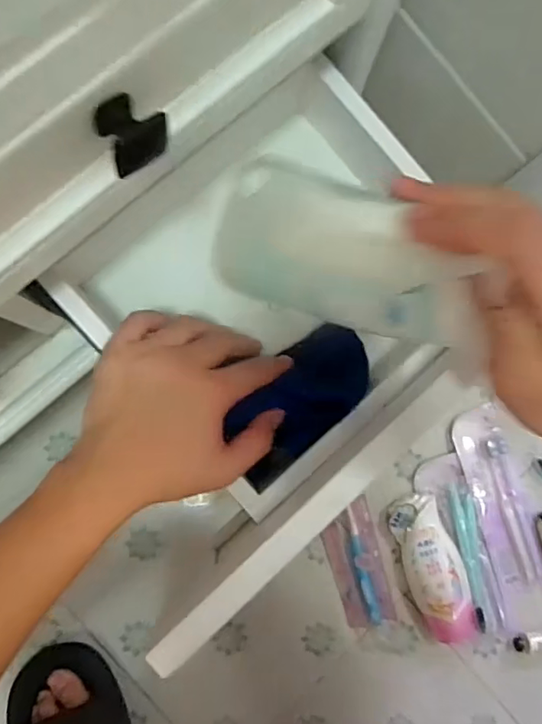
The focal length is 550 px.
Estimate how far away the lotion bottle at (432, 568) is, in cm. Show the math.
Edge pixels: (411, 493), (457, 643)
Actual size: about 19.0 cm
Apparent size = sqrt((457 - 411)^2 + (643 - 493)^2) = 157 px
Distance = focal length * actual size / apparent size = 550 * 19.0 / 157 = 66.6 cm
